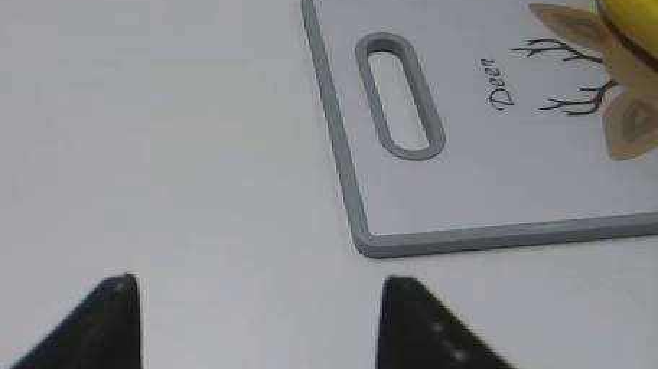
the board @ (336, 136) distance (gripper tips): 31.9 cm.
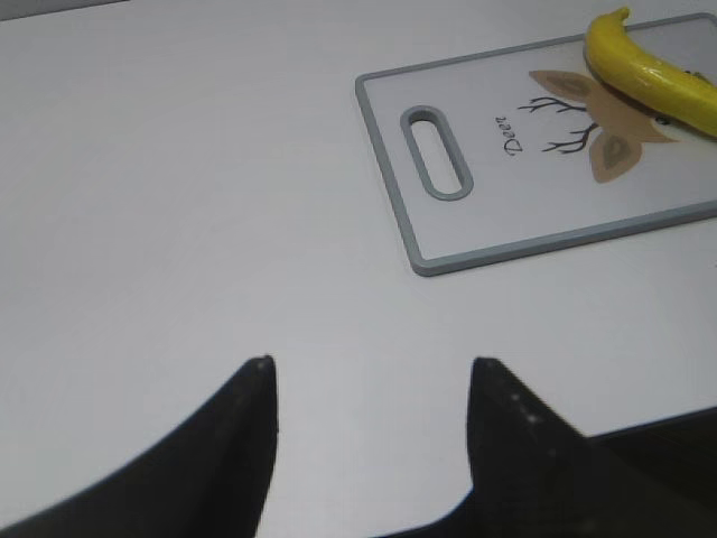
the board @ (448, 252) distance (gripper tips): 28.8 cm.
